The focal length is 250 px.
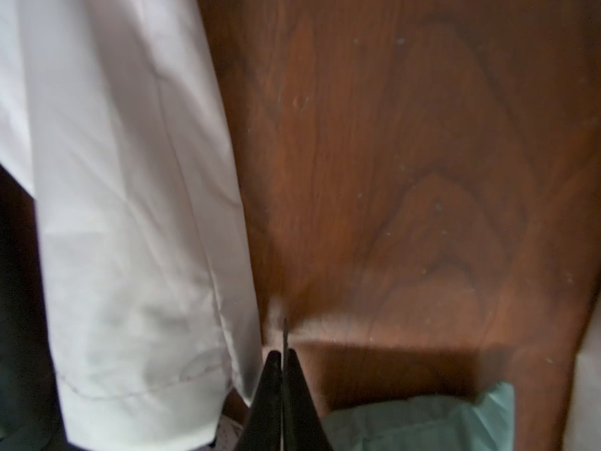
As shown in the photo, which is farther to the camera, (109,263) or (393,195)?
(393,195)

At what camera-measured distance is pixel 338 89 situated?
79mm

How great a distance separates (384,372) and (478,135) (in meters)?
0.091

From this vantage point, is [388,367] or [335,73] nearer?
[335,73]

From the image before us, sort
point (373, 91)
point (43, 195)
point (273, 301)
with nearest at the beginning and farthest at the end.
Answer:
point (43, 195) < point (373, 91) < point (273, 301)

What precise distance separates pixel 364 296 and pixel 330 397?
0.166 feet

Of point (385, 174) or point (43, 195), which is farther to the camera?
point (385, 174)

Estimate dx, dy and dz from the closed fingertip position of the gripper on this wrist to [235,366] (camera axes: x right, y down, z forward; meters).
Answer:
(-0.018, -0.004, -0.009)

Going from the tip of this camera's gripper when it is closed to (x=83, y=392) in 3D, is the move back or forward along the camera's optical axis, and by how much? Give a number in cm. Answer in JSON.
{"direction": "back", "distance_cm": 2.5}

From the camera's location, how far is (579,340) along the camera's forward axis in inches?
3.90

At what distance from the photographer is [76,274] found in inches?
2.44

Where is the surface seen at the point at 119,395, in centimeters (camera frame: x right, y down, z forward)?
(-5.3, 4.6, 7.1)

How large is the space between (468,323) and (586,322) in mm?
40

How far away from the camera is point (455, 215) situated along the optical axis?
8.7 centimetres

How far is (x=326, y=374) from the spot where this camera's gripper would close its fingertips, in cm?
2.5

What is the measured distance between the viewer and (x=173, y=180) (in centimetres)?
6.5

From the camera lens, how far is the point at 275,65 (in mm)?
77

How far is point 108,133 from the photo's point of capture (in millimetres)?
55

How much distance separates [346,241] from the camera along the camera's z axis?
0.094 meters

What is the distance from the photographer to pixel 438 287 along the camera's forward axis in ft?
0.313

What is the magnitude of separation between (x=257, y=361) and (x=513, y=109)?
114mm

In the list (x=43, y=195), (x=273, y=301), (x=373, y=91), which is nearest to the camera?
(x=43, y=195)

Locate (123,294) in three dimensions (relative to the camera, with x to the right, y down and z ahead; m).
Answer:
(-0.047, 0.017, 0.064)

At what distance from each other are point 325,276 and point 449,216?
47 millimetres

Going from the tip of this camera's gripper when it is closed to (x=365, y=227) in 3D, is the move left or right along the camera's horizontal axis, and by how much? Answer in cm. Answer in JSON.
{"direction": "right", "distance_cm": 2.7}

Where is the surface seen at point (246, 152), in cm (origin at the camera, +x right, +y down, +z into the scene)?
(-1.8, -2.3, 8.4)

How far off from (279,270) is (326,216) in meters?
0.027
